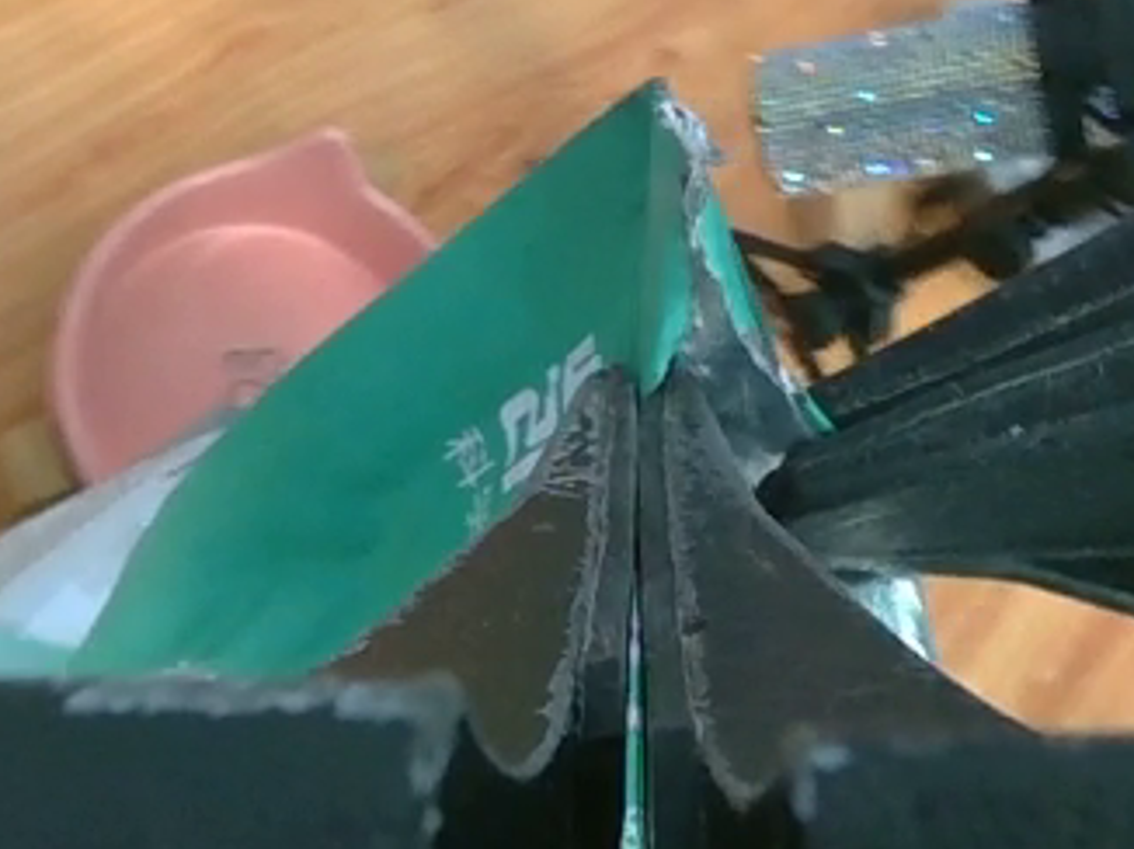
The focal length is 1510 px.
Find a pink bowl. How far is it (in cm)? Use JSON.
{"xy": [248, 259], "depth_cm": 46.4}
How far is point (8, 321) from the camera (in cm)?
44.7
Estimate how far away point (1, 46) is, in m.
0.47
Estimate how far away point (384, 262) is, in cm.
47.9
